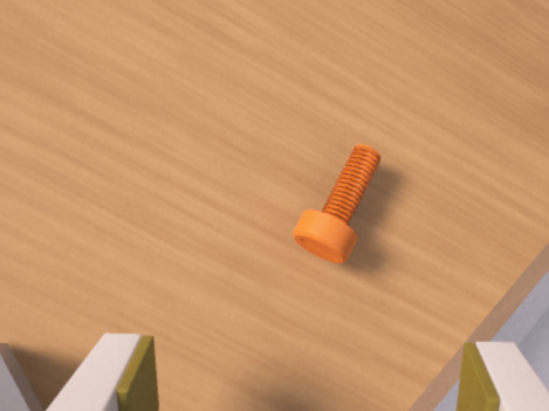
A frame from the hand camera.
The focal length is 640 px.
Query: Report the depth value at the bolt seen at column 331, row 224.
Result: Approx. 15.3 cm
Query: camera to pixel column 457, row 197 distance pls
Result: Approx. 18.0 cm
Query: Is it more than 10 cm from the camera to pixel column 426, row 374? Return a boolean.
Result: True
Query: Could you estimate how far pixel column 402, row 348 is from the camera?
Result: Approx. 16.7 cm
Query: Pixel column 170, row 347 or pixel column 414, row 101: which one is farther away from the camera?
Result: Pixel column 414, row 101
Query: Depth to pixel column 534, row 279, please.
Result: Approx. 17.0 cm
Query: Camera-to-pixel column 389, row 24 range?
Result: Approx. 18.6 cm
